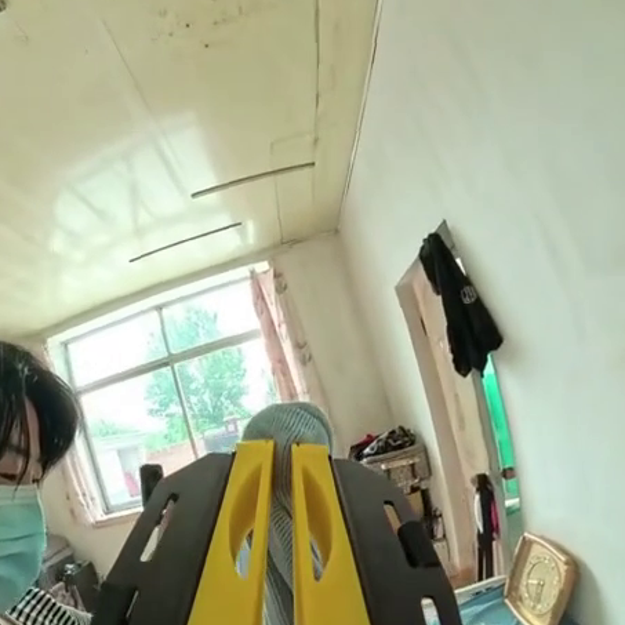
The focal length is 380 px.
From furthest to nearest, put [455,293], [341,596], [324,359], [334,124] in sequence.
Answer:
[324,359] → [334,124] → [455,293] → [341,596]

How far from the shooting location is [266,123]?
2815mm

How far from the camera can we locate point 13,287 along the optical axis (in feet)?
11.02

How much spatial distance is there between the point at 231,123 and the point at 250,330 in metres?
2.69

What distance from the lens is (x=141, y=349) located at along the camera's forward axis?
4867mm

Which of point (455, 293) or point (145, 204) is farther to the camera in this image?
point (145, 204)

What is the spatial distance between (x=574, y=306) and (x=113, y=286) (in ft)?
15.04

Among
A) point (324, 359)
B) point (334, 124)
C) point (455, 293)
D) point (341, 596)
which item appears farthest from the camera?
point (324, 359)

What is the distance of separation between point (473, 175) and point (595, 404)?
1197mm

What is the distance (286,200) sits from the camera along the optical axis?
3966mm

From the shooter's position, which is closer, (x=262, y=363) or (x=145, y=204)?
(x=145, y=204)

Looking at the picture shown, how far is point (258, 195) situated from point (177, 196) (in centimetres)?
77.3

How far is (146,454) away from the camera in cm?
445.0

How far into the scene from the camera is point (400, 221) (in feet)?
9.77

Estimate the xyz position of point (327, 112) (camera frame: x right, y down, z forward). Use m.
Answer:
(0.136, -1.550, 2.888)

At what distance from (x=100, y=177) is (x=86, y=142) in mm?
418

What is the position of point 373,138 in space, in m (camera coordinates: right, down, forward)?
(0.481, -1.397, 3.021)

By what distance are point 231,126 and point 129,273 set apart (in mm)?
2381

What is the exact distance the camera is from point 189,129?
259.8 centimetres

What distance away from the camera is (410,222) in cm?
281.2

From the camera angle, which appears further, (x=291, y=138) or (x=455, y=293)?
(x=291, y=138)

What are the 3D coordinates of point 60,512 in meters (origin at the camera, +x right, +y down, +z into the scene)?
(-3.587, 2.546, 4.108)

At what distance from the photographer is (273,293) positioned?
4.72m
